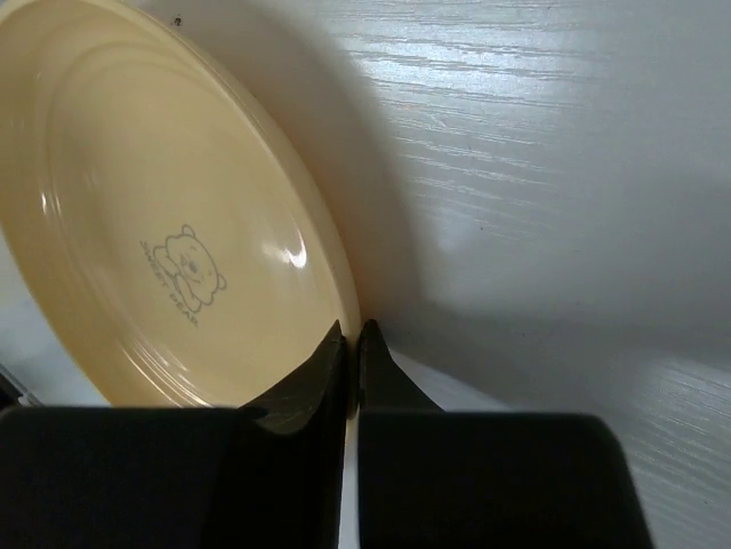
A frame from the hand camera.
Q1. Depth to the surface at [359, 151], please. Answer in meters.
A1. approx. 0.126 meters

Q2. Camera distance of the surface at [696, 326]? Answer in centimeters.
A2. approx. 9.4 centimeters

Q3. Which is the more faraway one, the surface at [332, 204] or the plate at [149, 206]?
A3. the plate at [149, 206]

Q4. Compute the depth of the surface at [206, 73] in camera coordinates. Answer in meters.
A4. approx. 0.127 meters

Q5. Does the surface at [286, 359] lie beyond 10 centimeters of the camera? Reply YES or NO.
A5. YES

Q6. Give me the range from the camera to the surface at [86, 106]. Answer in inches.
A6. approx. 7.0 inches

